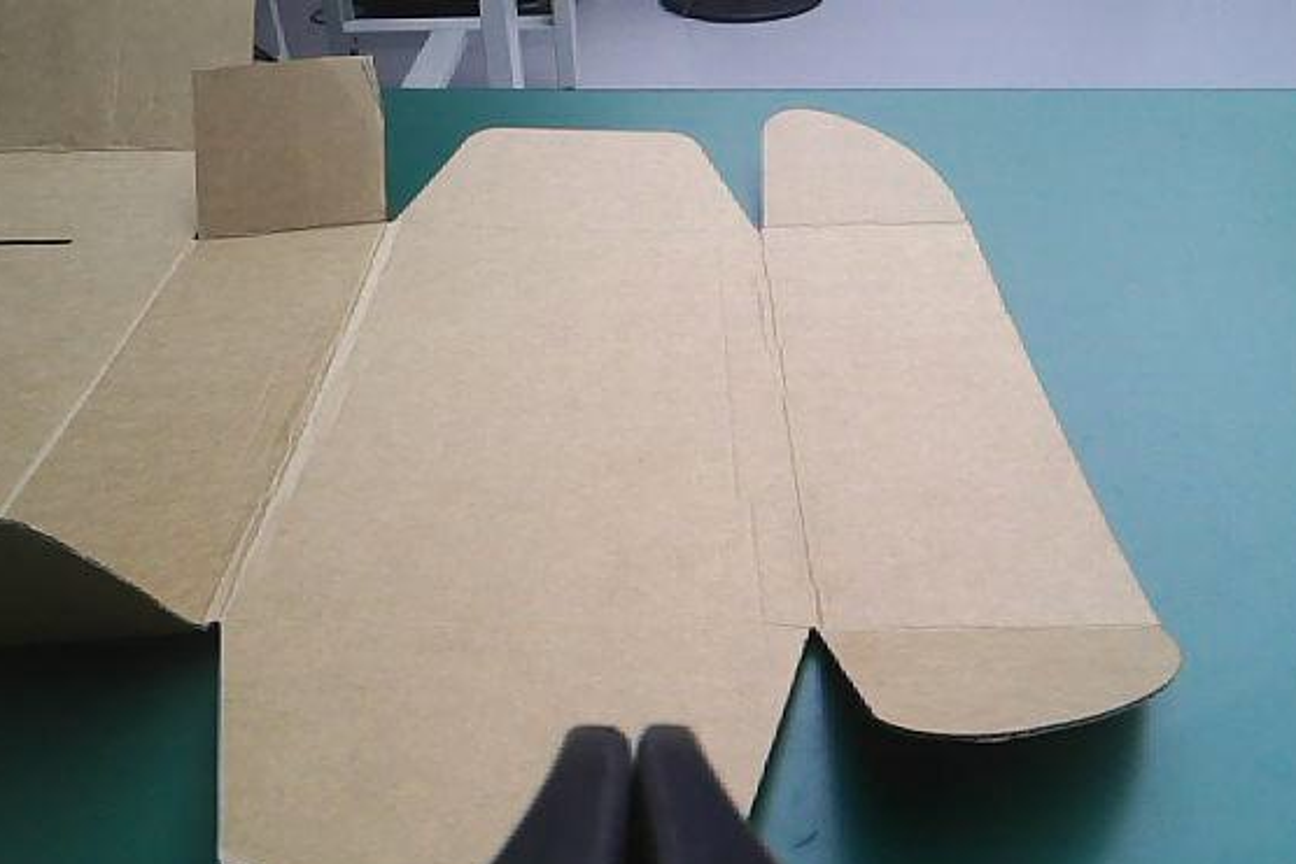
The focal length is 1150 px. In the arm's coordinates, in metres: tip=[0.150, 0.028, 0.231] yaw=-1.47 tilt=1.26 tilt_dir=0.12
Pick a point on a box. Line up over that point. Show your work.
Box: at (553, 466)
Going straight down, the gripper lands: below the picture
Offset right in the picture ≈ -0.036 m
Offset up in the picture ≈ 0.264 m
Picture right, in the arm's axes = (cos(yaw), sin(yaw)) = (cos(-1.47), sin(-1.47)) = (0.101, -0.995)
Picture up, in the arm's axes = (-sin(yaw), cos(yaw)) = (0.995, 0.101)
Move = offset right × picture right + offset up × picture up = -0.036 × (0.101, -0.995) + 0.264 × (0.995, 0.101) = (0.259, 0.062) m
Target = tip + move = (0.150, 0.028) + (0.259, 0.062) = (0.409, 0.090) m
Distance to move = √(0.259² + 0.062²) = 0.266 m
Lined up already (within 0.02 m)? 0.266 ≥ 0.02, so no
